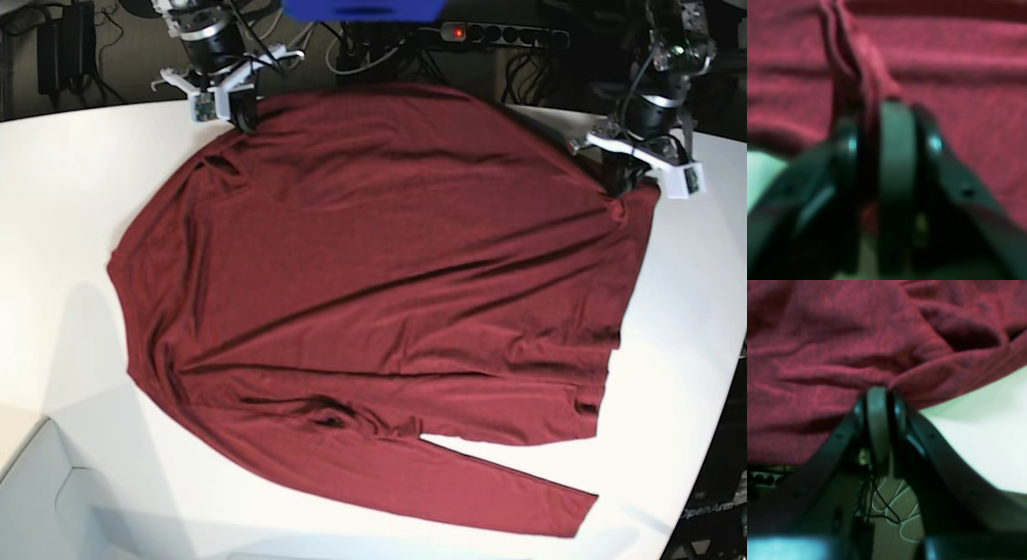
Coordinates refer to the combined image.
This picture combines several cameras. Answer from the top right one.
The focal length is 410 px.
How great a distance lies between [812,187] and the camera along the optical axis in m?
0.09

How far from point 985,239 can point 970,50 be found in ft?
0.55

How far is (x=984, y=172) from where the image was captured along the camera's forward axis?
0.21 meters

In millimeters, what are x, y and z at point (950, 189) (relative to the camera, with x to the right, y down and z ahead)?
(14, 11, 88)

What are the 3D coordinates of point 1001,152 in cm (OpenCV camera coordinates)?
(6.1, 0.7, 21.7)

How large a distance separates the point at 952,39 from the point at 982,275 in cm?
17.0

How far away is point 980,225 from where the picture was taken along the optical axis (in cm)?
7.6

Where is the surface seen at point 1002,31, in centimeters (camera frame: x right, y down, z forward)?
(6.4, -6.1, 23.1)

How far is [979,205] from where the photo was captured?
8.3 centimetres

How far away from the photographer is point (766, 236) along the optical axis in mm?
71

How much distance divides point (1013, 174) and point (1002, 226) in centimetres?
14.6

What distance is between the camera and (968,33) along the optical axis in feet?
0.74

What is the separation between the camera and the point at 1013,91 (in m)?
0.23

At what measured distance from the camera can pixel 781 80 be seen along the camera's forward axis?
192 millimetres

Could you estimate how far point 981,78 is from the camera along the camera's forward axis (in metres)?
0.22
